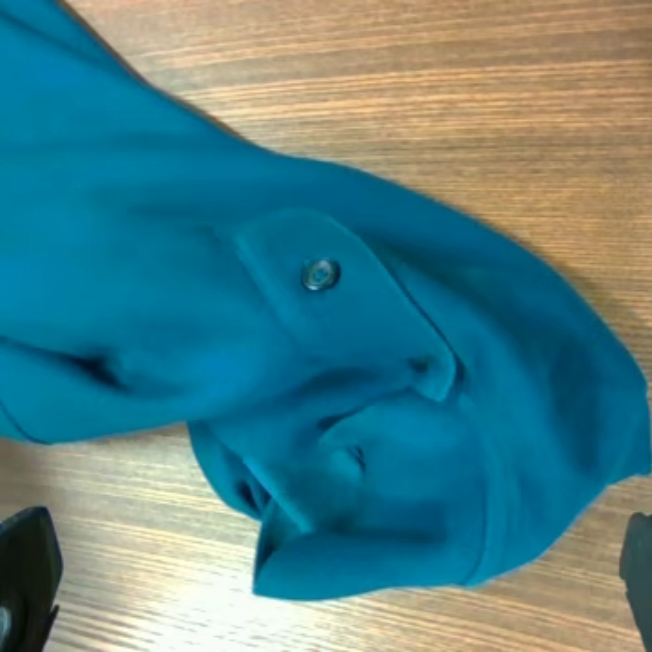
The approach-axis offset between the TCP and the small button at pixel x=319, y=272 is 9.7 centimeters.
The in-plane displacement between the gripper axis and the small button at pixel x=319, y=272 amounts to 1.1 centimeters left and 1.2 centimeters up.
